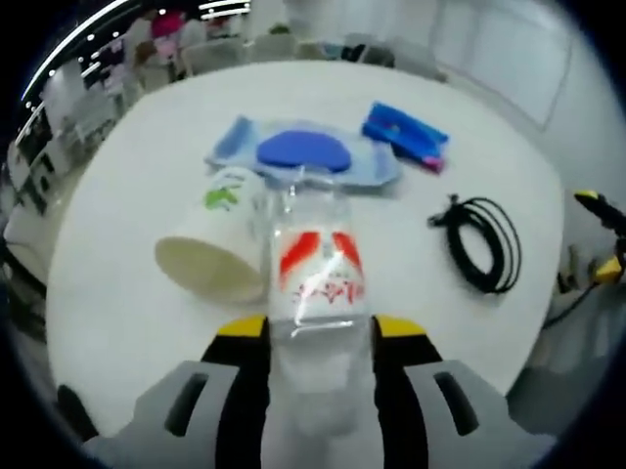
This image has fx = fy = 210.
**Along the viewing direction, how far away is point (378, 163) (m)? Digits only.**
0.225

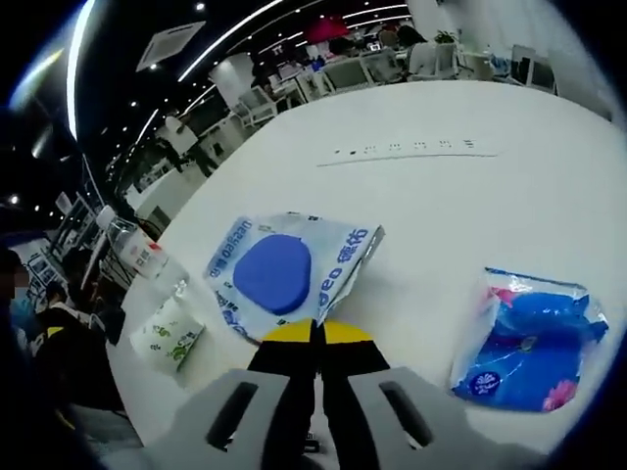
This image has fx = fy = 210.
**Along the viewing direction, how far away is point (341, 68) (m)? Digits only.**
1.484

